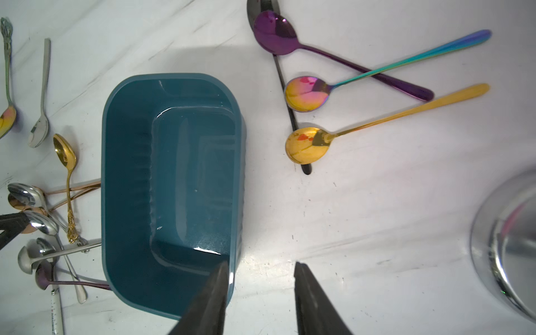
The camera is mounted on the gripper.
- Would a leftward sideways sweep of the gripper, in the camera's view, be the direction that could clip the iridescent spoon at pixel (307, 92)?
(a) no
(b) yes
- a
- If pixels are streamed from the bottom row upward, does the iridescent spoon at pixel (307, 92) arrive after the purple spoon at pixel (274, 33)?
(a) yes
(b) no
- b
